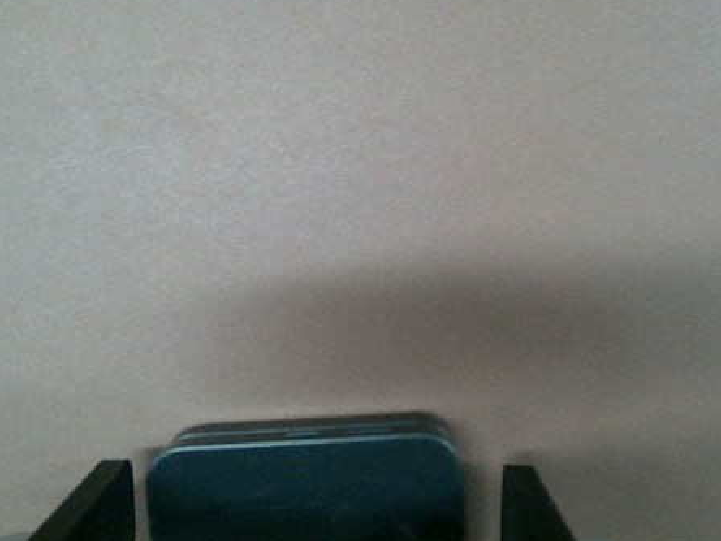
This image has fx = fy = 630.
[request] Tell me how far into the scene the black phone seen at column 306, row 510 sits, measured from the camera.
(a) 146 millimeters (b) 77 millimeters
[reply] a
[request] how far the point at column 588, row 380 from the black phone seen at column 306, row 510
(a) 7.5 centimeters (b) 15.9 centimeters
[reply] a
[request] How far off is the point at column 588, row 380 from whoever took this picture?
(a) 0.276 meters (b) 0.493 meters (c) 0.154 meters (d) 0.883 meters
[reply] c
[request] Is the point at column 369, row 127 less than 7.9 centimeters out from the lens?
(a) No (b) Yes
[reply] a
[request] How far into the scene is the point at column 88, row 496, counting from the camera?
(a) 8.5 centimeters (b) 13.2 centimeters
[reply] b
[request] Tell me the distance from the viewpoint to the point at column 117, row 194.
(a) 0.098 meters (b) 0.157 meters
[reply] b
